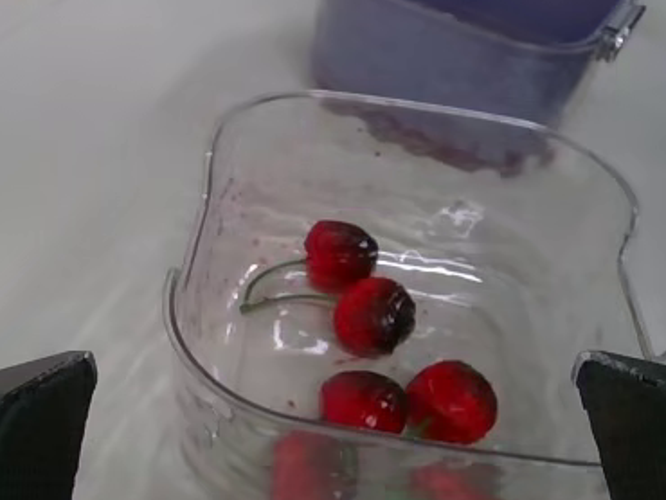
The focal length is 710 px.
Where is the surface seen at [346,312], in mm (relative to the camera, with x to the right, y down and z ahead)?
(5, 24, 275)

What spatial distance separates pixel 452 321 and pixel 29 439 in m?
0.25

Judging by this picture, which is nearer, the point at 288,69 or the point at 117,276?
the point at 117,276

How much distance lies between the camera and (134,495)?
0.22 meters

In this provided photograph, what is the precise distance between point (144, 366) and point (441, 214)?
6.20 inches

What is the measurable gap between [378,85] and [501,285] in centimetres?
12.9

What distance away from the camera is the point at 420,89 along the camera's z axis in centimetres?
37.6

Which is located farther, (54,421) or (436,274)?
(436,274)

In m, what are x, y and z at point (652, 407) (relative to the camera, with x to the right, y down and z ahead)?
(0.038, 0.019, 0.086)

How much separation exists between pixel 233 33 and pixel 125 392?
28.3 cm

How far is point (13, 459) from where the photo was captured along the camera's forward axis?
0.223 feet

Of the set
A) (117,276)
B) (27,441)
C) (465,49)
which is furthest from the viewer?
(465,49)

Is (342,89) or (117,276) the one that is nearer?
(117,276)

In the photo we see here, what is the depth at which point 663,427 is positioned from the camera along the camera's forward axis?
8.3 centimetres

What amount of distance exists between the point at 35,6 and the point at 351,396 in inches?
13.76

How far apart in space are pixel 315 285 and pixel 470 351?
0.227ft

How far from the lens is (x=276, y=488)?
20.3 centimetres

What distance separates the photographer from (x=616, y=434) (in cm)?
9.3

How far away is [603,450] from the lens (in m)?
0.10

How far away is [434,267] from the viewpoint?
0.32 metres

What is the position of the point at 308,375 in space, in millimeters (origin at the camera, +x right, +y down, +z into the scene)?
(-9, 48, 269)

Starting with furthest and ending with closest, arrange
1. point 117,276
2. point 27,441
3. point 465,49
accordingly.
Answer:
point 465,49, point 117,276, point 27,441

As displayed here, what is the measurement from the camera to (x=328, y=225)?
0.977ft
